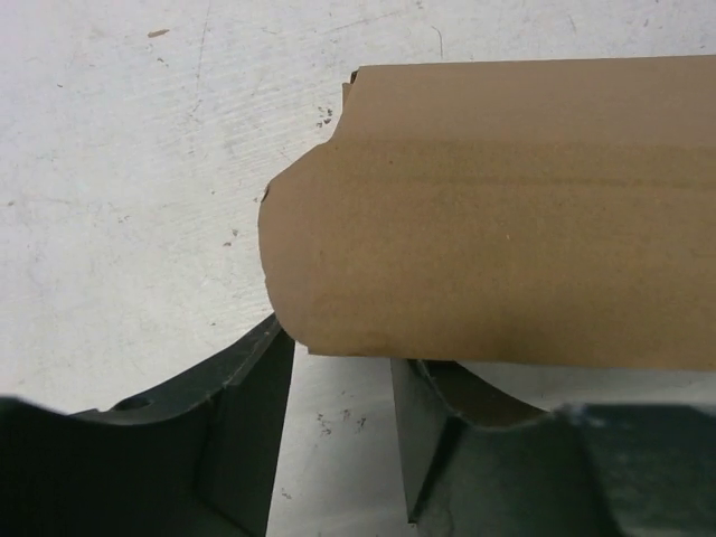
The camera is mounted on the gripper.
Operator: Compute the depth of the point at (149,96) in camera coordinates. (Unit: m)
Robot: 0.239
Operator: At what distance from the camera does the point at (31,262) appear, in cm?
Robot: 22.8
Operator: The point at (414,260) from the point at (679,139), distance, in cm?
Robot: 6.6
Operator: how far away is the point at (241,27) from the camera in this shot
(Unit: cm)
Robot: 24.1
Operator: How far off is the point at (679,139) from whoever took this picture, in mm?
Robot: 98
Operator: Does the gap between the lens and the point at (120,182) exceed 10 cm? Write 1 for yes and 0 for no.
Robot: 1
